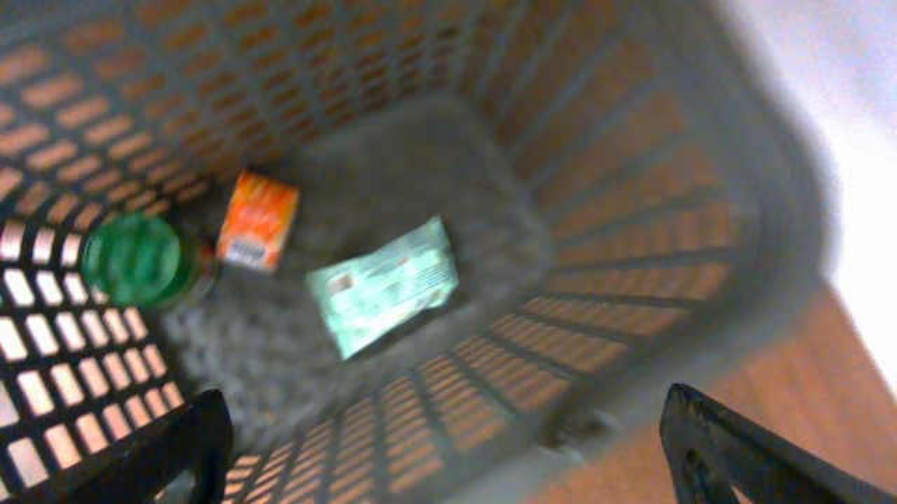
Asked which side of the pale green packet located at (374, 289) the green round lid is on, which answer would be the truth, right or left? Left.
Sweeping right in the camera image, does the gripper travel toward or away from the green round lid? Away from.
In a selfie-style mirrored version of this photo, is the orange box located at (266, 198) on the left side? No.
